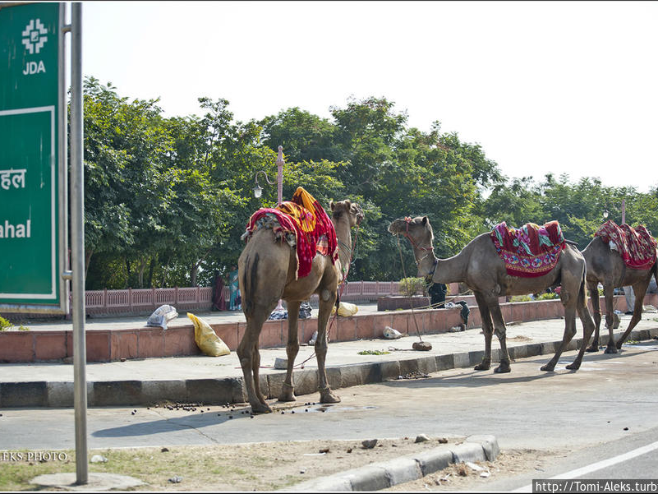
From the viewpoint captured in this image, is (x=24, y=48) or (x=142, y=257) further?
(x=142, y=257)

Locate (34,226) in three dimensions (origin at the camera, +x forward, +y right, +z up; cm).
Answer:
(567, -216, 15)

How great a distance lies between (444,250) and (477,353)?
32.2 m

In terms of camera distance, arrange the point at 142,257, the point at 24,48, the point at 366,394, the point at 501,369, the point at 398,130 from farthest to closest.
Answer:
the point at 398,130 → the point at 142,257 → the point at 501,369 → the point at 366,394 → the point at 24,48

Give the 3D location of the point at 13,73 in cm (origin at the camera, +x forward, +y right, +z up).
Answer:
(582, -237, 130)

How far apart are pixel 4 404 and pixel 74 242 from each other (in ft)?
16.5

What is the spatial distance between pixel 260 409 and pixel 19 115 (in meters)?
4.78

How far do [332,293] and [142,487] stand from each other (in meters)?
5.41

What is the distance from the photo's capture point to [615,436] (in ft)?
25.3

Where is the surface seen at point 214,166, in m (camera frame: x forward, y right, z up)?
(37.35, -5.50, 3.88)

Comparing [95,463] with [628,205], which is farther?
[628,205]

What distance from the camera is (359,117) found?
46354 mm

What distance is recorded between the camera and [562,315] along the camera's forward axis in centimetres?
2642

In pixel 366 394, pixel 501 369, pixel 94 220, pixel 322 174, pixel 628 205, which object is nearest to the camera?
pixel 366 394

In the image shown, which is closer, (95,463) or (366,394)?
(95,463)

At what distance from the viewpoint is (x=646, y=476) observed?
5974mm

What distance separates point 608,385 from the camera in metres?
11.7

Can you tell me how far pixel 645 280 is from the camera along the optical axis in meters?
17.9

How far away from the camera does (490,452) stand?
6.84 m

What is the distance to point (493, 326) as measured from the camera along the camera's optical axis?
48.0 ft

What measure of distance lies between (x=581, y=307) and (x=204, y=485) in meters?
10.9

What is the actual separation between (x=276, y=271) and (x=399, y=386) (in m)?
3.73

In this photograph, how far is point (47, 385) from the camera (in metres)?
9.71
